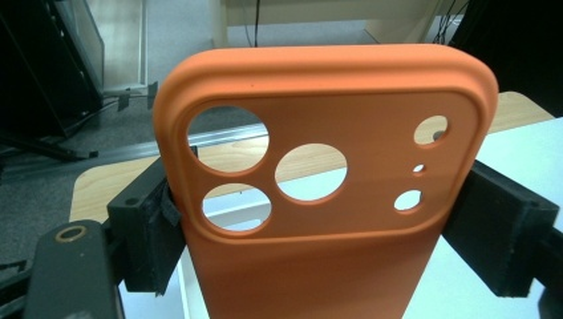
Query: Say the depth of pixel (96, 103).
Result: approximately 134.5 cm
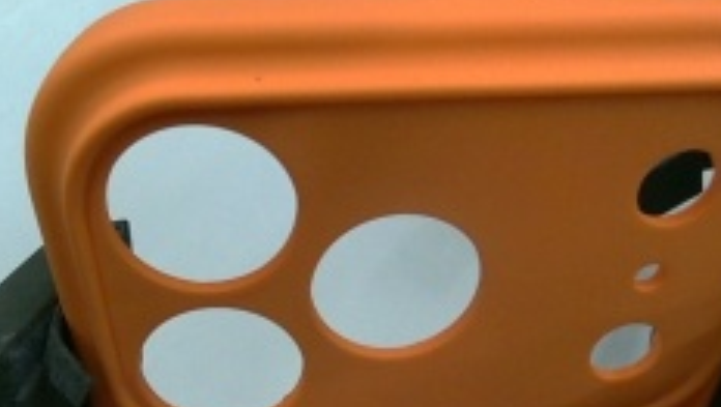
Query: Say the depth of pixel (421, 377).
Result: approximately 7.1 cm
